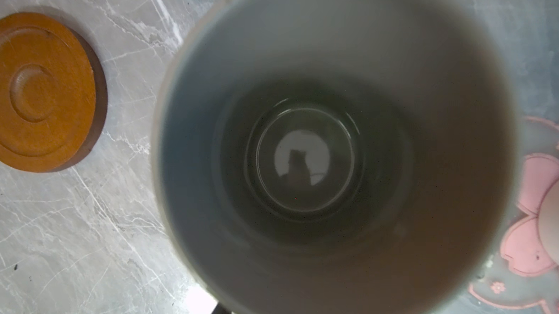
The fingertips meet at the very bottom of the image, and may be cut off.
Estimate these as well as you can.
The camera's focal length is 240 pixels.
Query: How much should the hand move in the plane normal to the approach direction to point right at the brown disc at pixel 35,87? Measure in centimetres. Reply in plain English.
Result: The alignment correction needed for the brown disc at pixel 35,87 in the gripper's frame is 17.7 cm to the left and 6.2 cm up.
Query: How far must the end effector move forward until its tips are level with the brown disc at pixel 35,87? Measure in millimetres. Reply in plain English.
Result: The remaining forward travel before the fingers are even with the brown disc at pixel 35,87 is 132 mm.
